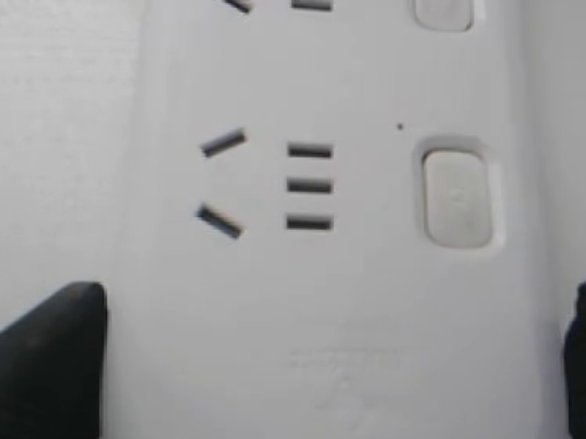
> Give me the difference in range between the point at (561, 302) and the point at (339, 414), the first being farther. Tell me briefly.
The point at (561, 302) is 4.6 cm farther back.
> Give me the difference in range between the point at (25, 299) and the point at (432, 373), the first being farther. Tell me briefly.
The point at (25, 299) is 3.5 cm farther back.
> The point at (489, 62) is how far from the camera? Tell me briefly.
It's 12.9 cm away.
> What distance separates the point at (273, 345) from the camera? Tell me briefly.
Somewhere near 11.0 cm.
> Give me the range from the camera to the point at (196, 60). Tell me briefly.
Around 12.2 cm.
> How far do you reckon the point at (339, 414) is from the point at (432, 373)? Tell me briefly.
About 1.4 cm apart.
